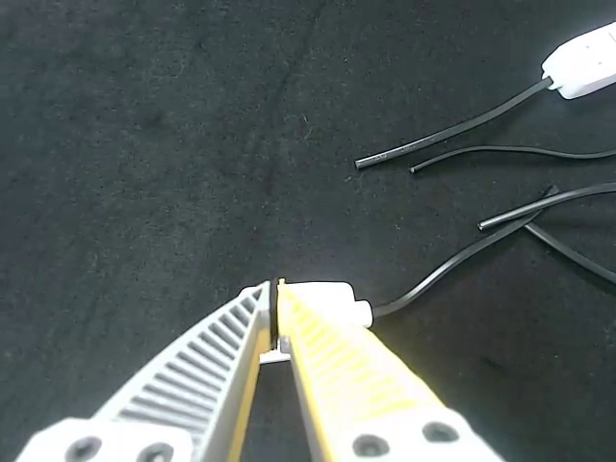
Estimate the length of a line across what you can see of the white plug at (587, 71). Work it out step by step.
Real span ≈ 3.1 cm
Endpoints: (575, 38), (595, 90)
Span in pixels = √((595 − 575)² + (90 − 38)²) = 56 px
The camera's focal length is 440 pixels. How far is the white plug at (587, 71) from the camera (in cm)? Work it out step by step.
Depth = focal length × real span / span in pixels = 440 × 3.1 / 56 = 24.4 cm
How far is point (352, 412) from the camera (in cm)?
8.0
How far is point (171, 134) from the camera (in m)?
0.212
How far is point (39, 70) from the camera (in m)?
0.214
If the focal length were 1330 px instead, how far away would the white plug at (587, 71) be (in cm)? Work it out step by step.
Depth = focal length × real span / span in pixels = 1330 × 3.1 / 56 = 73.6 cm
